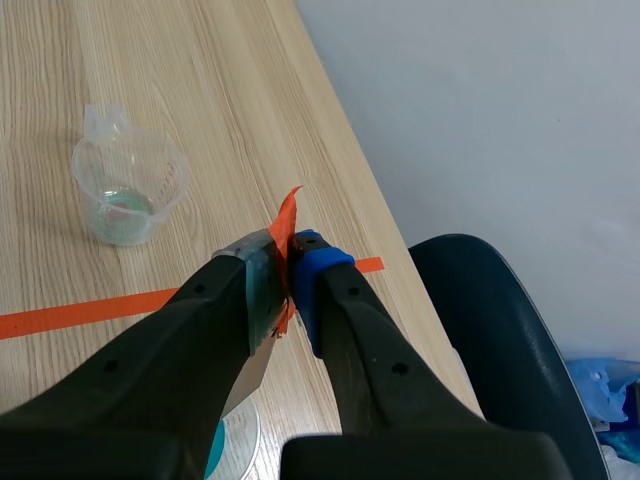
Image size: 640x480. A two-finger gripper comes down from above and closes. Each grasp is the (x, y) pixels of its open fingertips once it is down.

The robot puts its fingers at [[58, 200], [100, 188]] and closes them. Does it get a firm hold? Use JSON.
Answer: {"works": true}

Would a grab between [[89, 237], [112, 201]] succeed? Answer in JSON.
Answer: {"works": true}

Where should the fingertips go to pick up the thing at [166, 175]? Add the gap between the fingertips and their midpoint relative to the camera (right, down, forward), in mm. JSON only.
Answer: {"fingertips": [[66, 145], [106, 176]], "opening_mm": 44, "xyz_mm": [-218, -70, 353]}

